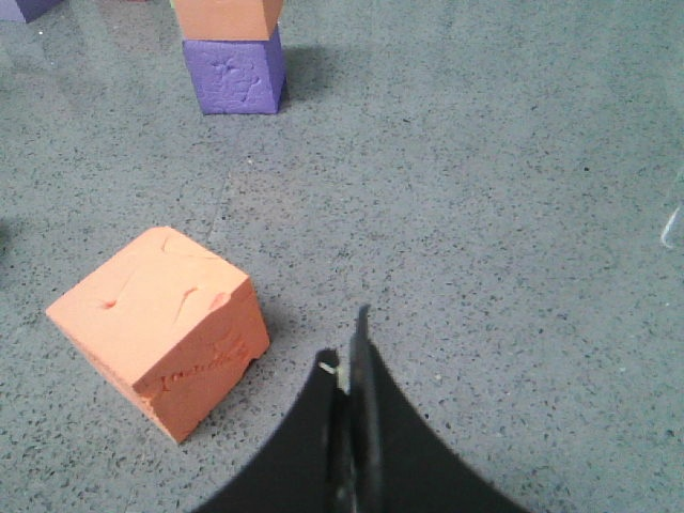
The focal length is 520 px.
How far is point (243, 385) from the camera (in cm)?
25.7
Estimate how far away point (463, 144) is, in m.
0.367
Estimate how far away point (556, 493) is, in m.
0.217
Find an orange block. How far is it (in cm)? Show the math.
Pixel: (215, 20)
Endpoints: (177, 20), (277, 20)
Apparent size = 277 - 177 = 100 px
Real size: about 6.6 cm
Depth = focal length * real size / apparent size = 520 * 6.6 / 100 = 34.3 cm
